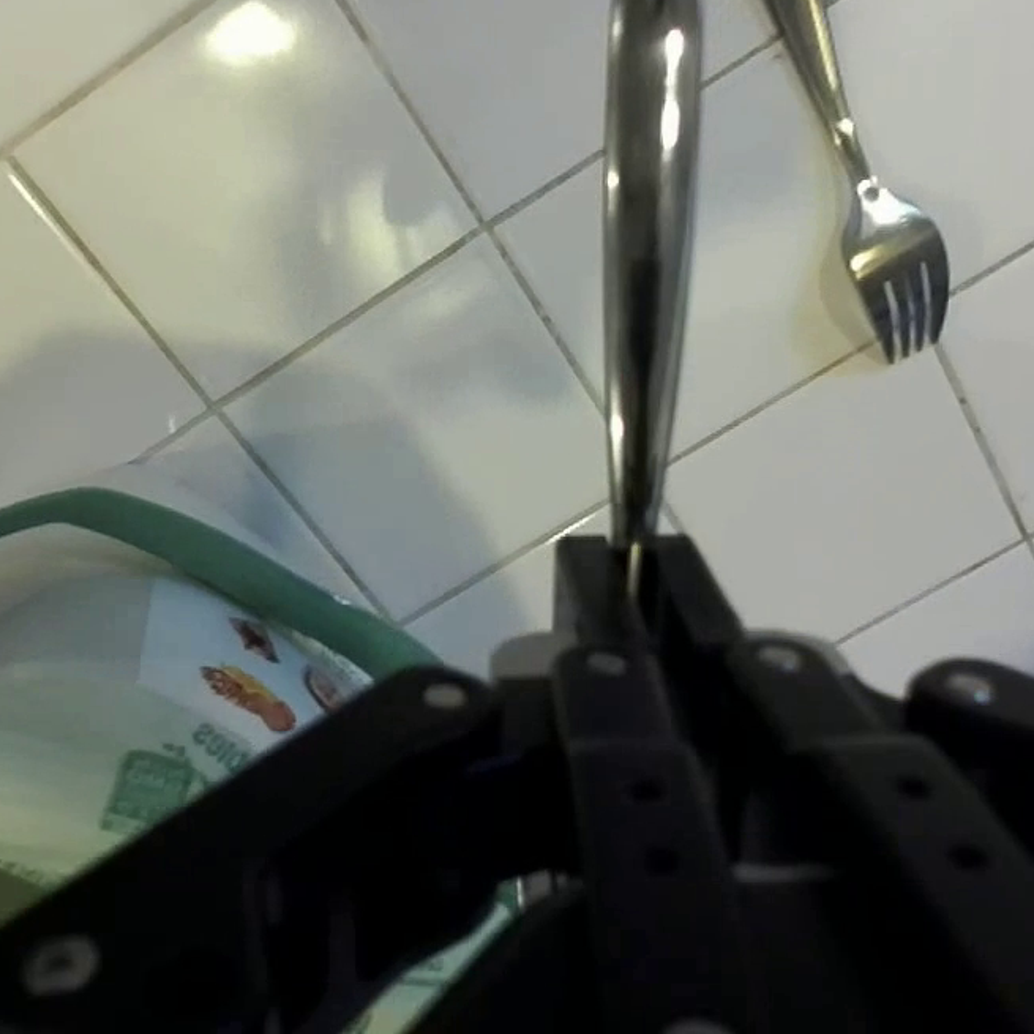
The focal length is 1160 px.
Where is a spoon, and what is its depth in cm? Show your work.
Position in the image: (649, 213)
Endpoints: (603, 221), (693, 225)
Size in the image = sqrt((693 - 603)^2 + (225 - 221)^2) = 90 px
Physical size ≈ 1.2 cm
Distance from the camera = focal length * physical size / size in the image = 1160 * 1.2 / 90 = 15.5 cm
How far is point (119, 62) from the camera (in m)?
0.353
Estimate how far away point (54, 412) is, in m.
0.401
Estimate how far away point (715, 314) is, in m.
0.406
